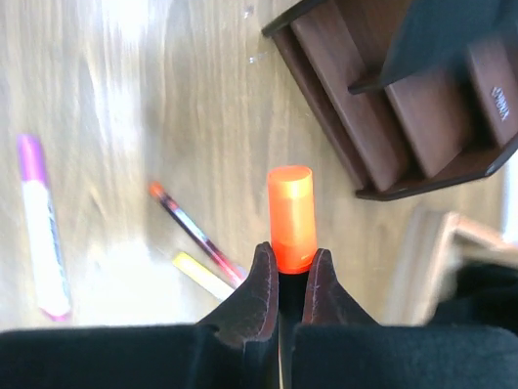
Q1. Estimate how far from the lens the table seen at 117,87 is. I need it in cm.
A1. 28.0 cm

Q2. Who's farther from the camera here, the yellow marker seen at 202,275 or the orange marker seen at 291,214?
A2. the yellow marker

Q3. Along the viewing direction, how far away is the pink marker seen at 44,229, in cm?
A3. 26.1 cm

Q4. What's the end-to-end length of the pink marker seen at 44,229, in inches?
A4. 5.1 in

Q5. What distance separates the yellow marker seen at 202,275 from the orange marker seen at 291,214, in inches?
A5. 8.9 in

